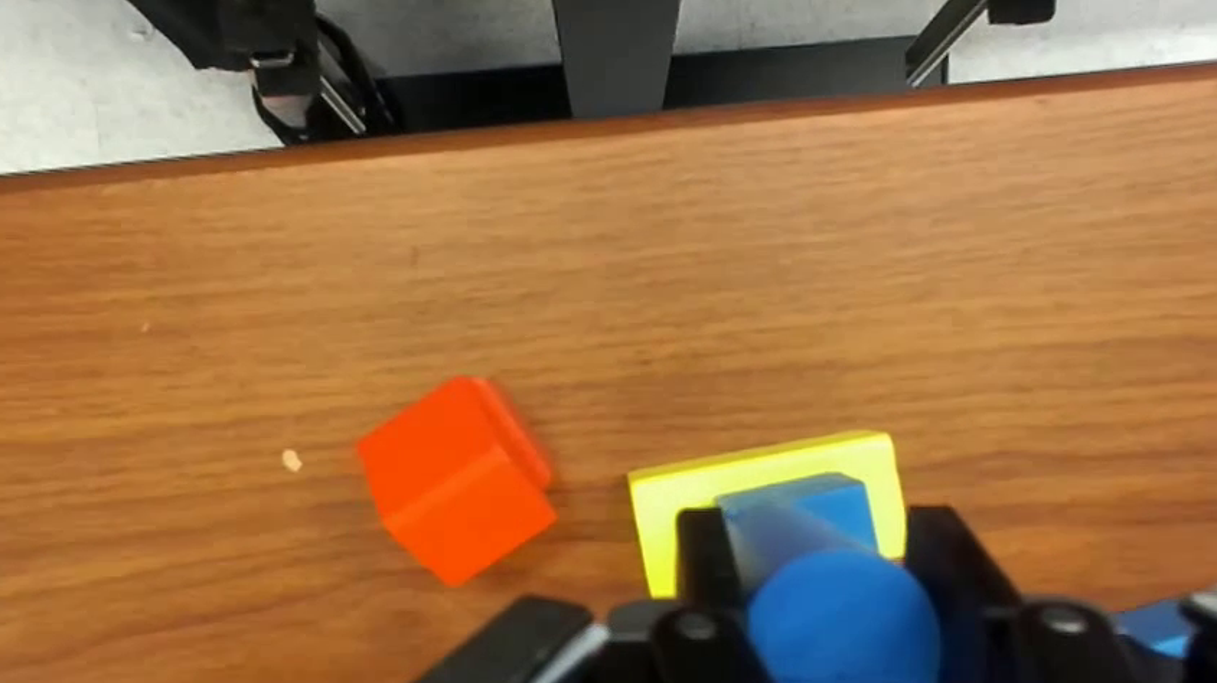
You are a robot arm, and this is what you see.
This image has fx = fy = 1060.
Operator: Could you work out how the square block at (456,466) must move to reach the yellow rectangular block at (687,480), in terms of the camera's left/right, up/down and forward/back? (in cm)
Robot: 5 centimetres to the right, 0 centimetres down, 2 centimetres forward
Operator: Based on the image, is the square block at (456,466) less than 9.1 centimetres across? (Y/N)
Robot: Y
